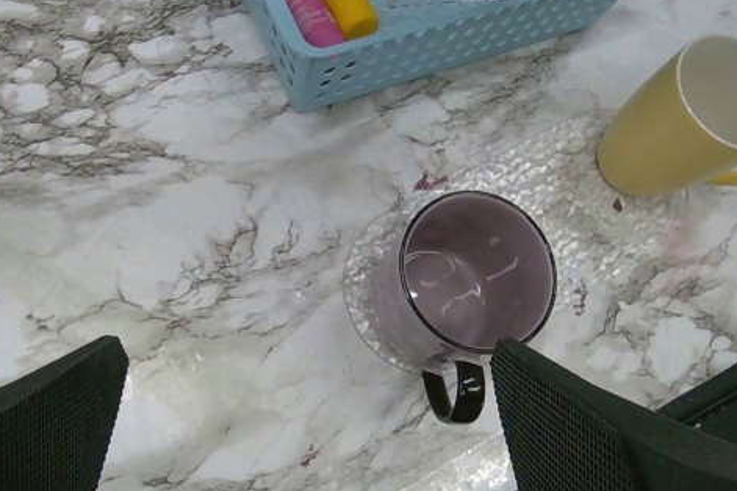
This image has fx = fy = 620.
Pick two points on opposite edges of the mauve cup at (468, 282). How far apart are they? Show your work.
Actual size ≈ 10.7 cm
Edges: (412, 363), (520, 209)
Apparent size = √((520 − 412)² + (363 − 209)²) = 188 px
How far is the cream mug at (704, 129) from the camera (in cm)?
39.0
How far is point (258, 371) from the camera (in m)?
0.377
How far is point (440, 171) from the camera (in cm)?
43.8
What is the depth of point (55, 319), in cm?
36.3
